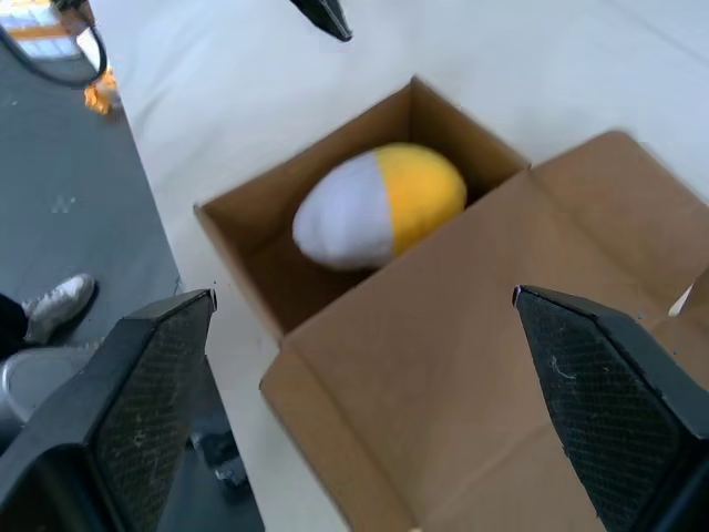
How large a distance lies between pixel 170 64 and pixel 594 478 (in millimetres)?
430

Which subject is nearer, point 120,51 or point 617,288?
point 617,288

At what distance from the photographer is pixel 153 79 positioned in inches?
15.15

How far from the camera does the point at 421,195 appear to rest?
0.693ft

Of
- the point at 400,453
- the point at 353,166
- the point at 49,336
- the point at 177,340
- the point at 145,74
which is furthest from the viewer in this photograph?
the point at 49,336

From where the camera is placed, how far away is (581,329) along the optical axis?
76mm

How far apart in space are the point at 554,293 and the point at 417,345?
0.082 meters

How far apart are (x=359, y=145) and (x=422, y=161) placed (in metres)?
0.047

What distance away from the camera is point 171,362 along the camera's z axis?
78 millimetres

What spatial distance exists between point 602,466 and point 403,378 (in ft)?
0.322

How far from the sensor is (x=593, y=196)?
0.190m

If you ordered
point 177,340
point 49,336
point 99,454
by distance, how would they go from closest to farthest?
point 99,454 → point 177,340 → point 49,336

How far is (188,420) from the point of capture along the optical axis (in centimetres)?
8.9

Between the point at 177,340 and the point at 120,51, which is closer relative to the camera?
the point at 177,340

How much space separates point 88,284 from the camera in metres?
1.075

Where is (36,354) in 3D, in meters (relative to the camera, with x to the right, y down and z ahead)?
(-0.277, 0.081, 0.391)

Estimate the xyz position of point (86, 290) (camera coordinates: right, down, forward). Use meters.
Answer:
(-0.632, 0.068, 1.069)

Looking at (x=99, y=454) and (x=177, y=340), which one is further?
(x=177, y=340)

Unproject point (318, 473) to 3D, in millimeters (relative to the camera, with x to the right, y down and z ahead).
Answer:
(-10, 76, 159)

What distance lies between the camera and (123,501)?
0.203 ft

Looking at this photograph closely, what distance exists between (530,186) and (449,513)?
0.137 meters

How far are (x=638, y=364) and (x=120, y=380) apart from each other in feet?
0.246

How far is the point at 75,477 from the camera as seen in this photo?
0.179ft
